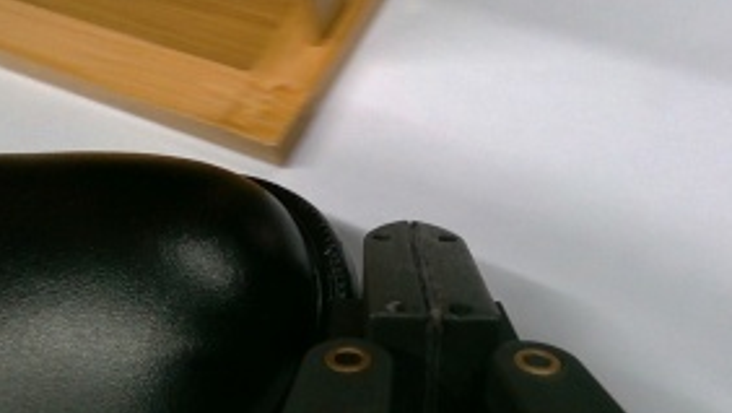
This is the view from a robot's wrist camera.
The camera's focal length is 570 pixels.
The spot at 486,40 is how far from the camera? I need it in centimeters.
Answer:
Depth: 16.8 cm.
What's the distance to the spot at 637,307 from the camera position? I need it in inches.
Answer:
Its depth is about 5.1 in.
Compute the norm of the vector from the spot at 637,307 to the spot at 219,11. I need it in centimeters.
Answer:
Approximately 14.3 cm.
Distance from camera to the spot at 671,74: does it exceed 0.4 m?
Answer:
no
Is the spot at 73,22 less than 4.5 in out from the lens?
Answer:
no
